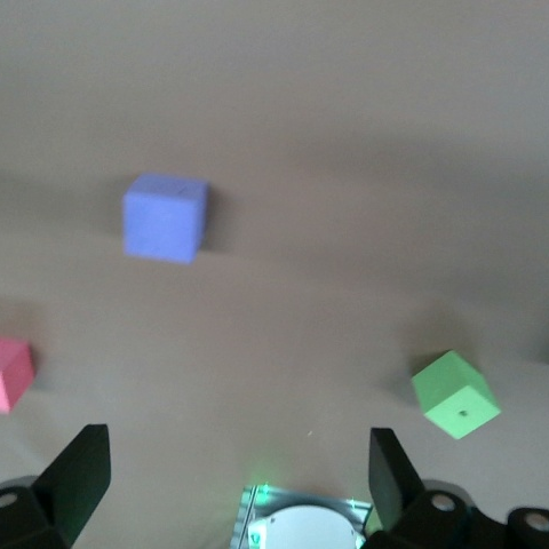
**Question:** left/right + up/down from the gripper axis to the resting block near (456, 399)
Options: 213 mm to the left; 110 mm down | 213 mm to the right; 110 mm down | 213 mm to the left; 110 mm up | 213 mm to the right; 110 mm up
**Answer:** 213 mm to the right; 110 mm down

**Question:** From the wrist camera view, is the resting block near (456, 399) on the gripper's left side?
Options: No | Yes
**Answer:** No

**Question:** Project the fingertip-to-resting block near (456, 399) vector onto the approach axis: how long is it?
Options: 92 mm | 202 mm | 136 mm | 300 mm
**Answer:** 300 mm

